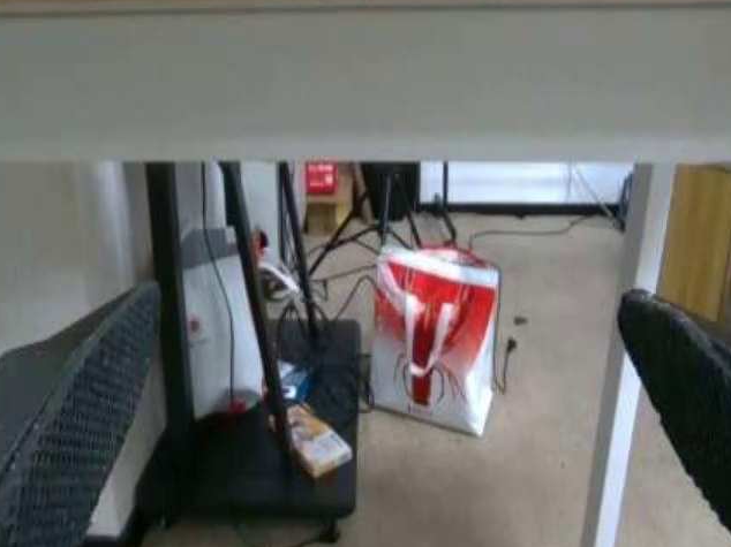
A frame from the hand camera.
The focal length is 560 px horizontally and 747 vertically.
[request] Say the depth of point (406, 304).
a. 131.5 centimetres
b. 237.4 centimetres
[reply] a
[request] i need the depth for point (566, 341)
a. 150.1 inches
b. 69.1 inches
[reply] b
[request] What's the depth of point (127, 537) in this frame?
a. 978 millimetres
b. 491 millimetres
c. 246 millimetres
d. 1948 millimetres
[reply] a
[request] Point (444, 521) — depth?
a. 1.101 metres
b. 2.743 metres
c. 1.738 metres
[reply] a
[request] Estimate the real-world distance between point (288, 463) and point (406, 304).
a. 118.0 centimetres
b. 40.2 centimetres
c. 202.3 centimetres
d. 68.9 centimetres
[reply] b
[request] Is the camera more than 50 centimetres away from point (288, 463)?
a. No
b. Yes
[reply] b
